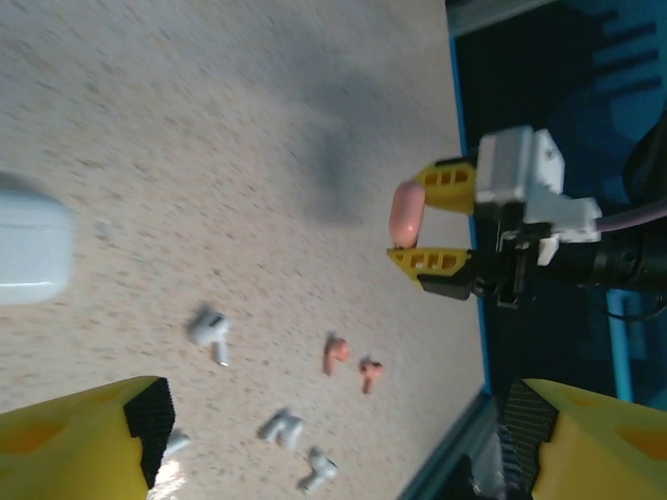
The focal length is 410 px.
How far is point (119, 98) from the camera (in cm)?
21.0
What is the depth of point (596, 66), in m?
0.671
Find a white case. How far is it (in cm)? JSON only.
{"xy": [29, 250], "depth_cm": 15.5}
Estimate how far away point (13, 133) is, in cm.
17.0
